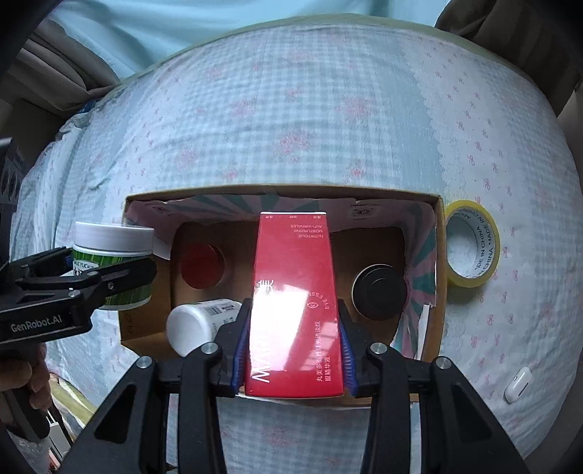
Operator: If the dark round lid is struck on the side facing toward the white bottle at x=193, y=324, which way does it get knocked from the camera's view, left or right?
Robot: right
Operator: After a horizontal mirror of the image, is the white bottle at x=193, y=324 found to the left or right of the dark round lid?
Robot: right
